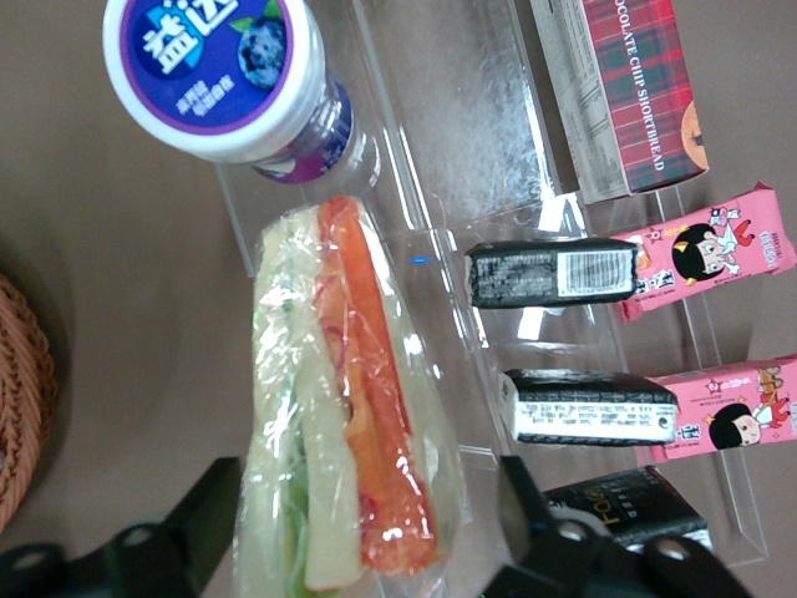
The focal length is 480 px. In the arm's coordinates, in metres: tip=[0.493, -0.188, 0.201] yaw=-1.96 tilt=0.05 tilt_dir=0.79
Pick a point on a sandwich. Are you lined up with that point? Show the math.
Sandwich: pixel (350, 425)
Going straight down, the gripper lands at: (373, 464)
Offset right in the picture ≈ -0.004 m
Offset up in the picture ≈ 0.020 m
Picture right, in the arm's axes = (cos(yaw), sin(yaw)) = (cos(-1.96), sin(-1.96)) = (-0.379, -0.925)
Picture up, in the arm's axes = (-sin(yaw), cos(yaw)) = (0.925, -0.379)
Move = offset right * picture right + offset up * picture up = -0.004 * (-0.379, -0.925) + 0.020 * (0.925, -0.379) = (0.020, -0.004) m
Goal = tip + move = (0.493, -0.188) + (0.020, -0.004) = (0.513, -0.192) m
Distance to move = sqrt(0.020^2 + (-0.004)^2) = 0.02040 m
Lined up (within 0.02 m)? 0.02040 >= 0.02, so no
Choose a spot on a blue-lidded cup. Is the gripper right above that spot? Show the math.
Blue-lidded cup: pixel (226, 75)
Going straight down, the gripper lands at: (373, 464)
Offset right in the picture ≈ -0.031 m
Offset up in the picture ≈ 0.114 m
Picture right, in the arm's axes = (cos(yaw), sin(yaw)) = (cos(-1.96), sin(-1.96)) = (-0.379, -0.925)
Picture up, in the arm's axes = (-sin(yaw), cos(yaw)) = (0.925, -0.379)
Move = offset right * picture right + offset up * picture up = -0.031 * (-0.379, -0.925) + 0.114 * (0.925, -0.379) = (0.117, -0.015) m
Goal = tip + move = (0.493, -0.188) + (0.117, -0.015) = (0.610, -0.203) m
Distance to move = sqrt(0.117^2 + (-0.015)^2) = 0.118 m
Lined up (within 0.02 m)? 0.118 >= 0.02, so no
